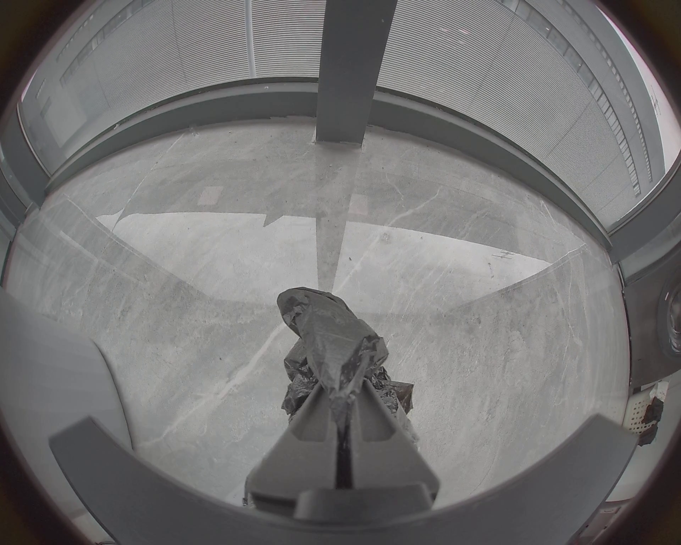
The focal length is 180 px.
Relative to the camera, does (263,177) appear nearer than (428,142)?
Yes

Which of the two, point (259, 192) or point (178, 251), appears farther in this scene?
point (259, 192)

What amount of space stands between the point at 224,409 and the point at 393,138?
0.431 m

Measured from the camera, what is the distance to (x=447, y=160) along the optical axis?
279mm

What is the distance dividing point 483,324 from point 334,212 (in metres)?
0.203

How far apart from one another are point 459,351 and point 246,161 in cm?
34.5

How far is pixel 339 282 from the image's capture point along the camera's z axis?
6.48 inches

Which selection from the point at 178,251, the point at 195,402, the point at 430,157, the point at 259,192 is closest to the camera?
the point at 195,402

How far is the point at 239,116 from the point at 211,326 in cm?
36.2

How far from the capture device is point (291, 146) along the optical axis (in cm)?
23.8

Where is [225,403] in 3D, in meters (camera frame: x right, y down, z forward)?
(-0.092, 0.105, 0.112)

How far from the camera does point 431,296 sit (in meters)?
0.170

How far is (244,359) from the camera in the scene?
0.130 meters

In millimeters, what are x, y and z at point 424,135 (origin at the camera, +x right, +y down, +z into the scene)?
(163, -265, 287)

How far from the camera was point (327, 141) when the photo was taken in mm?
248

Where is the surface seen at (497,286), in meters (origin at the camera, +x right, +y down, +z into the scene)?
(0.194, 0.017, 0.184)

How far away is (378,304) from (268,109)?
36.5cm

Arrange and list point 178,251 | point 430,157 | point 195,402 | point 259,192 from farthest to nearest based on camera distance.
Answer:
1. point 430,157
2. point 259,192
3. point 178,251
4. point 195,402

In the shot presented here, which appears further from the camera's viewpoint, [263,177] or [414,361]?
[263,177]

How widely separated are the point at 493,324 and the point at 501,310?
0.98 inches

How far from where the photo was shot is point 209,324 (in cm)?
13.6

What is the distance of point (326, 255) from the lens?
174 millimetres

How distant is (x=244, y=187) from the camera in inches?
7.81
